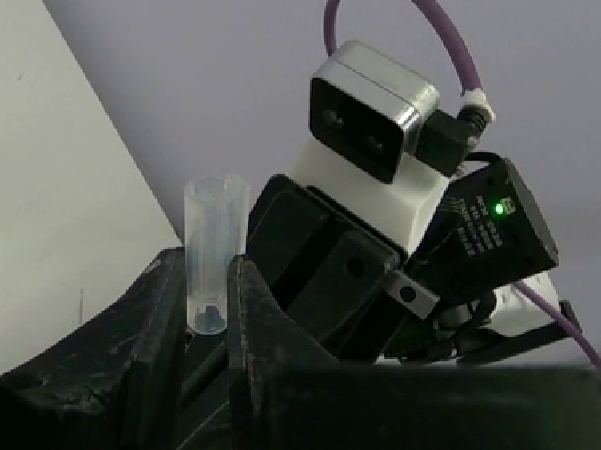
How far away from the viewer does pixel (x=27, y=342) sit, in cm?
55.9 cm

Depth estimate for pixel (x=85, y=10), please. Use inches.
32.5 in

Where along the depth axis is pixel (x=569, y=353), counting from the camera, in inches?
31.8 in

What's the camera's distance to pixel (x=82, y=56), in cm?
85.0 cm

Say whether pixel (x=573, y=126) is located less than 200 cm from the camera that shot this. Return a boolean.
true

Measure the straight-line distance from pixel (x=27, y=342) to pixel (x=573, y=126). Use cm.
61.1 cm

